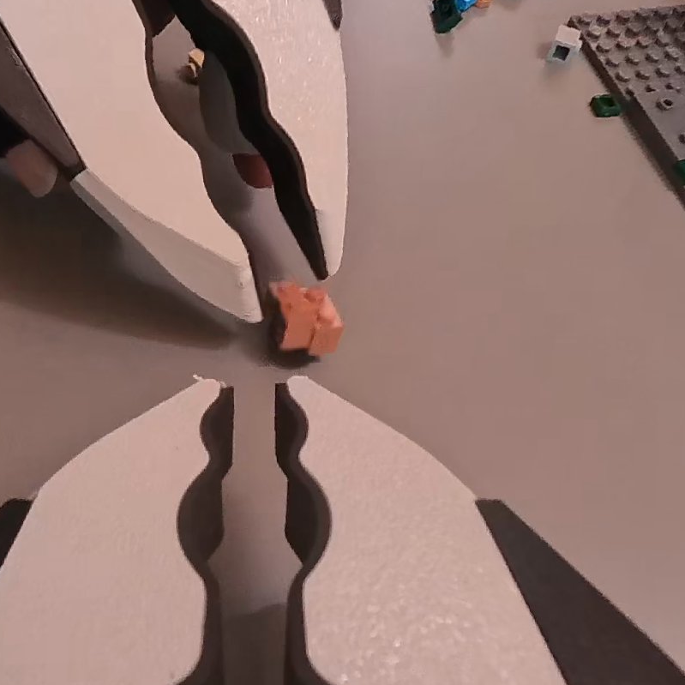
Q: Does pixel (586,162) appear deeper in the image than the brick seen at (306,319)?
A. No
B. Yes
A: B
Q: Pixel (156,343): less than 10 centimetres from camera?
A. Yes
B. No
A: B
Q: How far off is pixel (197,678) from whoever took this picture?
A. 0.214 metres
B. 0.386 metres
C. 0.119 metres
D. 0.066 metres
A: D
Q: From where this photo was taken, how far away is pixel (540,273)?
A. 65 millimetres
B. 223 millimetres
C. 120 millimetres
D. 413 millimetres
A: B
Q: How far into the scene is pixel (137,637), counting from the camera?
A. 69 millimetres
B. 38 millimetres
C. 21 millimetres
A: A
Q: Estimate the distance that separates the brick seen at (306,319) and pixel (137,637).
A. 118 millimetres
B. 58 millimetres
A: A
